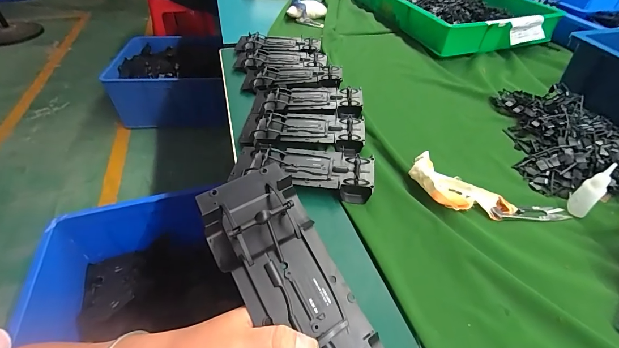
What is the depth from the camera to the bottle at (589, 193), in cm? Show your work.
Edge pixels: (616, 163), (569, 214)
True span parallel to the image plane ≈ 8.9 cm
Apparent span = √((616 - 569)² + (214 - 163)²) = 69 px
Focal length ≈ 320 px
Distance = focal length · true span / apparent span = 320 · 8.9 / 69 = 41.3 cm
